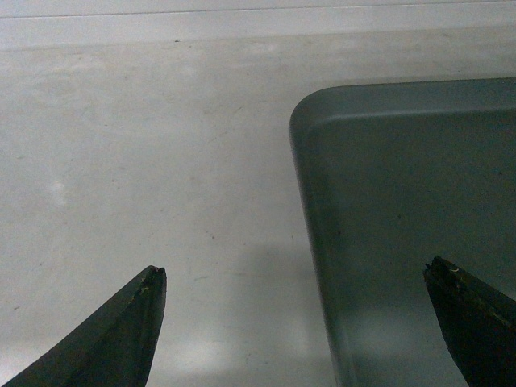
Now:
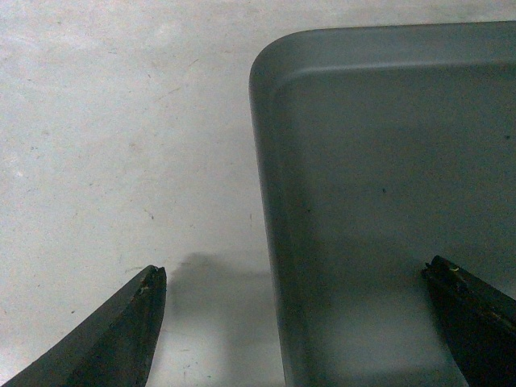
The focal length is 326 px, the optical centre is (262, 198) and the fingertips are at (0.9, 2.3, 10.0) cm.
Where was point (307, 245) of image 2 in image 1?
[338, 260]
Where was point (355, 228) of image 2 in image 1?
[377, 248]
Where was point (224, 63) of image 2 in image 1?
[263, 110]
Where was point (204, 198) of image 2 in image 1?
[253, 222]
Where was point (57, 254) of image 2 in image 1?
[139, 266]
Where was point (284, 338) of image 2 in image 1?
[327, 331]
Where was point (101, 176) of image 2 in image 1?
[169, 204]
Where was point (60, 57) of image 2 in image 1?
[128, 106]
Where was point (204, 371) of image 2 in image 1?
[262, 358]
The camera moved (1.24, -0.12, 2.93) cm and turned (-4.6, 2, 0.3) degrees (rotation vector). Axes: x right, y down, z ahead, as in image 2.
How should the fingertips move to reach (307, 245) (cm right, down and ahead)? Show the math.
Match in image 1: (338, 260)
Lens distortion: small
Without the rotation = (338, 260) rotated by (4.6, -2, -0.3) degrees = (326, 233)
Shift in x = 326 - 307 = 19 px
Pixels from centre = 326 - 262 = 64 px
Depth = (focal length * move right - pixels from centre * move ahead) / shift = (326 * 1.24 - 64 * 2.93) / 19 = (404.24 - 187.52) / 19 = 216.72 / 19 = 11.4 cm
Right of the camera = (x - centre x) * depth / focal length = (307 - 262) * 11.4 / 326 = 1.6 cm
Down from the camera = (y - centre y) * depth / focal length = (245 - 198) * 11.4 / 326 = 1.6 cm
From the fingertips = (right, down, depth) - fingertips = (1.6, 1.6, 11.4) - (0.9, 2.3, 10.0) = (0.7, -0.7, 1.4) cm
If I closed now, would that point be between the fingertips? maybe
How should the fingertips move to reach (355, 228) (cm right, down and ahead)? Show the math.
Match in image 1: (377, 248)
Lens distortion: small
Without the rotation = (377, 248) rotated by (4.6, -2, -0.3) degrees = (364, 221)
Shift in x = 364 - 355 = 9 px, too small to triangulate
Estimated depth ~ 11.4 cm
Right of the camera = (x - centre x) * depth / focal length = (355 - 262) * 11.4 / 326 = 3.3 cm
Down from the camera = (y - centre y) * depth / focal length = (228 - 198) * 11.4 / 326 = 1.0 cm
From the fingertips = (right, down, depth) - fingertips = (3.3, 1.0, 11.4) - (0.9, 2.3, 10.0) = (2.4, -1.3, 1.4) cm
If I closed now, would that point be between the fingertips? no
